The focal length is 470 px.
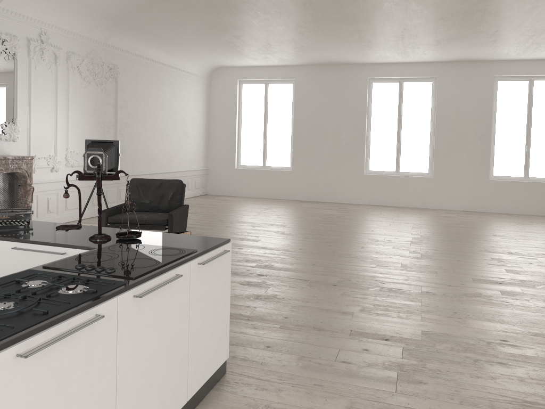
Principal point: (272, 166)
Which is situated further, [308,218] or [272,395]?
[308,218]

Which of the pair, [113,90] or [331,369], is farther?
[113,90]

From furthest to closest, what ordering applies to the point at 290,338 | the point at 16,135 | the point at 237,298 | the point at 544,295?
the point at 16,135 → the point at 544,295 → the point at 237,298 → the point at 290,338

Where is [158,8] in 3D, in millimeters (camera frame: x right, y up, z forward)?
(-1965, 2727, 8096)

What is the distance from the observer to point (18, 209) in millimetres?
3385

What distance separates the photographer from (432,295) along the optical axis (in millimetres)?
4874

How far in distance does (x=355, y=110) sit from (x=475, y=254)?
6.63 meters

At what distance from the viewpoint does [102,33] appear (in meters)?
9.24

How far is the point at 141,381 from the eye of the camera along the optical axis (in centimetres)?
210

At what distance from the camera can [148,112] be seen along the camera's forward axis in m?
11.1

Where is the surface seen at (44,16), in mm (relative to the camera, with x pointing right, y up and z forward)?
(-3798, 2512, 7853)

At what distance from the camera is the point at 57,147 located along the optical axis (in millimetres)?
8271

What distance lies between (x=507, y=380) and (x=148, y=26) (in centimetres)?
859

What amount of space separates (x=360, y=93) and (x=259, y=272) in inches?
328

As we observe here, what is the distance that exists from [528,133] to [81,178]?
11.7m

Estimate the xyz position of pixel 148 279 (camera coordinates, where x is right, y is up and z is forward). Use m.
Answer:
(-0.56, -0.51, 2.14)

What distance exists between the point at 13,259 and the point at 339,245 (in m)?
5.15

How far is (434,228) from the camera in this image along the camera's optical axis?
9141 millimetres

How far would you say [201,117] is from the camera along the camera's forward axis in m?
13.7

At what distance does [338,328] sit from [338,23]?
6.30 metres

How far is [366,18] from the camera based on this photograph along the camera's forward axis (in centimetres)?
834

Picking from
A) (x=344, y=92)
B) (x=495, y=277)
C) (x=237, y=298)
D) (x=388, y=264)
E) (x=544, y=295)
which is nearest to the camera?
(x=237, y=298)

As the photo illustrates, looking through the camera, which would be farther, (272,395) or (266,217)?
(266,217)
